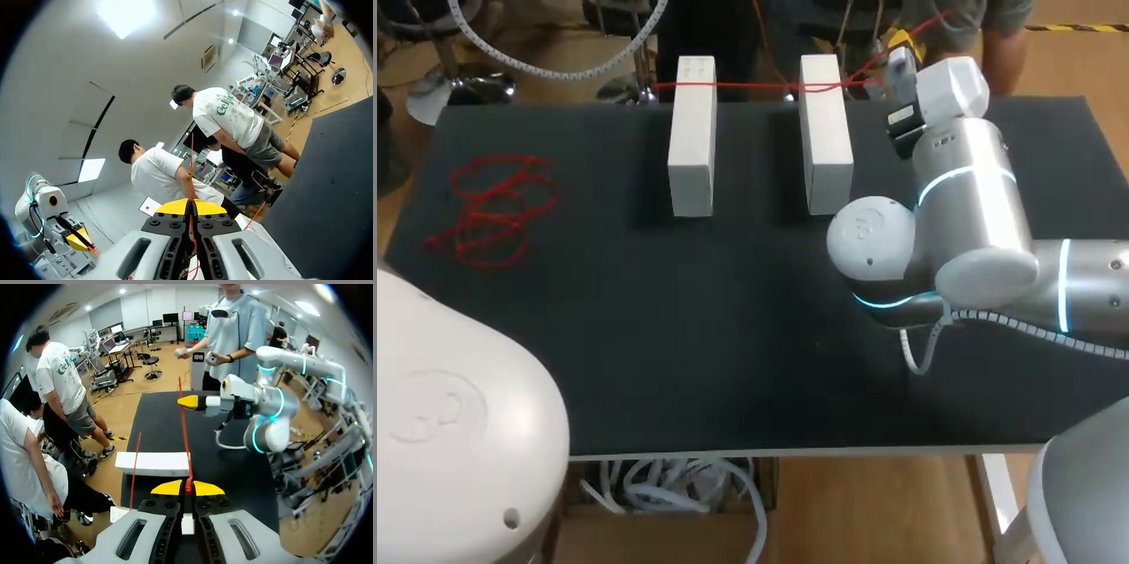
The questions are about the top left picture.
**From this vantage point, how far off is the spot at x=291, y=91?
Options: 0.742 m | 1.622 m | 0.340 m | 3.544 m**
1.622 m

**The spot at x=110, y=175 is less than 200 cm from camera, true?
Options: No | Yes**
No

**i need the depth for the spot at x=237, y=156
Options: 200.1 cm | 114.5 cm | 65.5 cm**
114.5 cm

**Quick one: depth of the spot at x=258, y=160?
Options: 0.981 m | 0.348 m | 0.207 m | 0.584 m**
0.981 m

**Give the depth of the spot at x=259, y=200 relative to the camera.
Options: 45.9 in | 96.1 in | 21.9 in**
45.9 in

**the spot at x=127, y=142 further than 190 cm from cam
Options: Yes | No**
No

